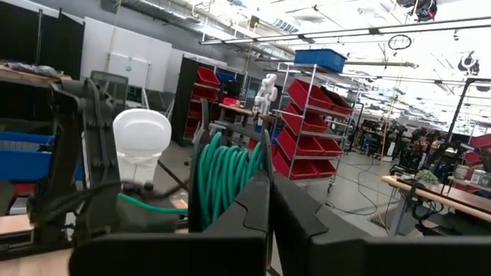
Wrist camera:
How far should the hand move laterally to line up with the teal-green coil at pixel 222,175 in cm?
2.1 centimeters to the left
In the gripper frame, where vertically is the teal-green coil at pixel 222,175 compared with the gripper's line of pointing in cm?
0.4 centimeters up
